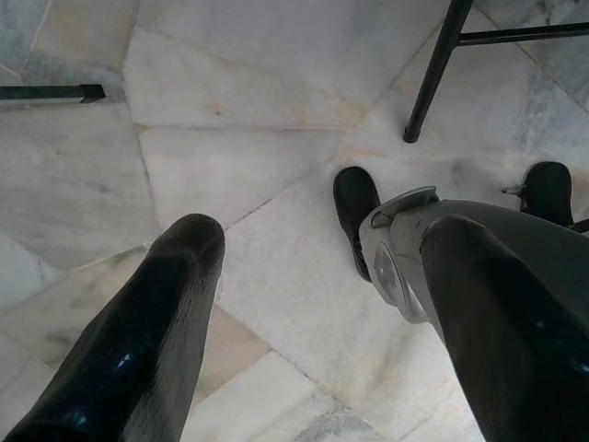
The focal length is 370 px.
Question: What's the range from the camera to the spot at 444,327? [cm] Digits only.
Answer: 9.3

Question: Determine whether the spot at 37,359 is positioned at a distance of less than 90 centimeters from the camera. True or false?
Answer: True.

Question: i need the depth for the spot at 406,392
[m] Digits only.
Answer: 0.642

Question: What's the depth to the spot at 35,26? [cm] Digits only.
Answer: 57.5

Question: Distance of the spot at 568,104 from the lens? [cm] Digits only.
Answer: 57.4

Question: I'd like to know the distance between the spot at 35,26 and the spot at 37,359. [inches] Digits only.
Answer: 22.0

